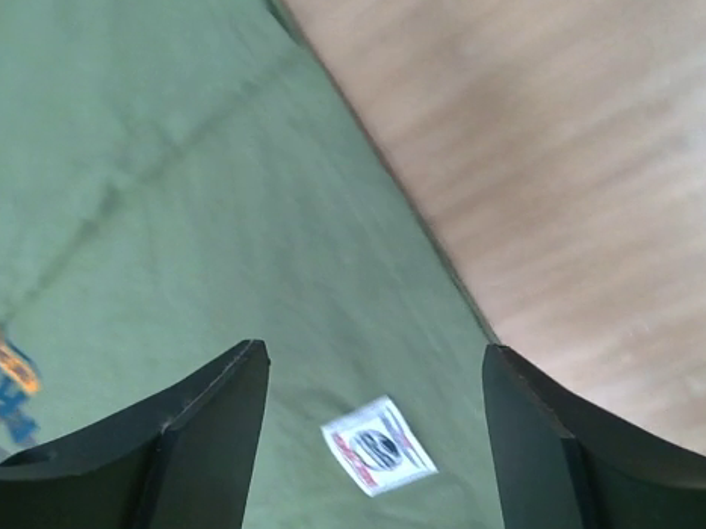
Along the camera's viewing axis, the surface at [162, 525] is 80 mm out.
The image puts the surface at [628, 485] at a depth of 60 mm.
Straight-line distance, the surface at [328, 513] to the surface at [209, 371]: 201 mm.
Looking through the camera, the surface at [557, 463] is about 83 mm away.
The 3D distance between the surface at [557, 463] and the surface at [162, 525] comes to 56 mm.
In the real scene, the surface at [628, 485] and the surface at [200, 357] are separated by 260 mm, point to point.
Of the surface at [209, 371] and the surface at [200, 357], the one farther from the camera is the surface at [200, 357].
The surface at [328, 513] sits 291 mm from the camera.
